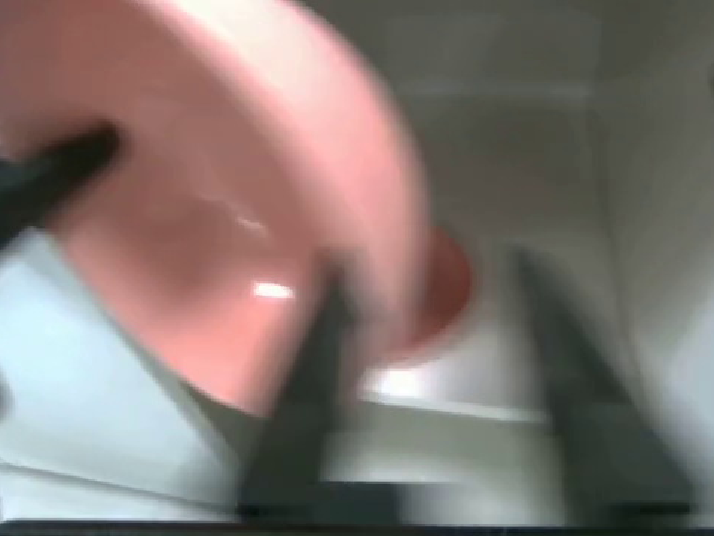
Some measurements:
camera depth of point (588, 177) - 0.592 m
far object point (704, 307) vs point (51, 372) - point (51, 372)
how much farther point (621, 174) is than point (695, 329) - 0.220 m
point (72, 131) observed depth - 0.223 m
point (109, 463) camera depth - 0.556 m
estimated 3D distance, point (588, 177) to point (51, 372) - 0.600 m
